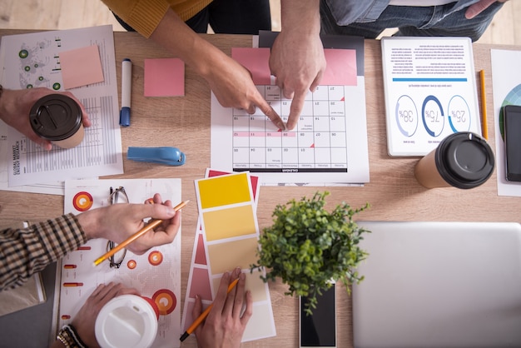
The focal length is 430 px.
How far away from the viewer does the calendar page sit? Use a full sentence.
Along the camera's viewing axis, the calendar page is 0.804 meters out.
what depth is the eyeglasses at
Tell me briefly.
The camera depth at the eyeglasses is 0.762 meters.
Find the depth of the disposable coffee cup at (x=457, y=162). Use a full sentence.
From the viewpoint of this photo, the disposable coffee cup at (x=457, y=162) is 0.689 meters away.
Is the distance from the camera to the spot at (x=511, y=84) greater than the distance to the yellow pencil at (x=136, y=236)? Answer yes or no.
Yes
